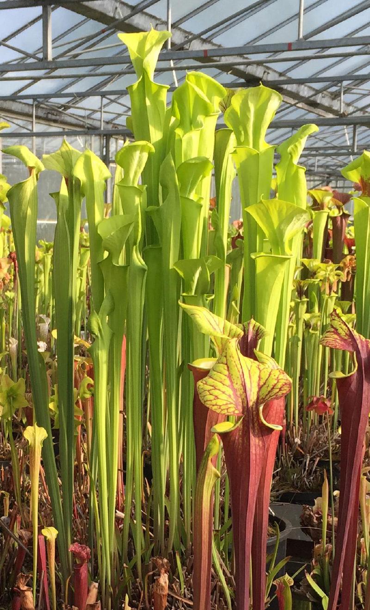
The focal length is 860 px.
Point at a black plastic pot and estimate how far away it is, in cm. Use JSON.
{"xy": [281, 540], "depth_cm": 174.3}
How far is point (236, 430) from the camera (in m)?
1.432
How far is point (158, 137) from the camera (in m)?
1.597
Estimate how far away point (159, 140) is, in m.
1.597
